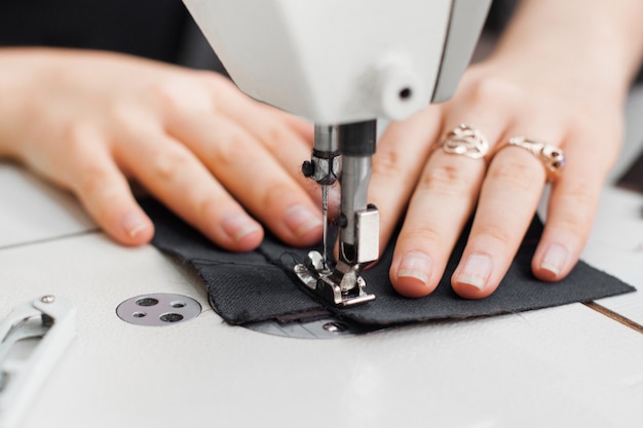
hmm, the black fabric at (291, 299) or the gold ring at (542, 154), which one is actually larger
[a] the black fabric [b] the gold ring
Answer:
[a]
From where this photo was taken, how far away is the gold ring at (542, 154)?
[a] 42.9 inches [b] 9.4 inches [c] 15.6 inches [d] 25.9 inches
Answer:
[c]
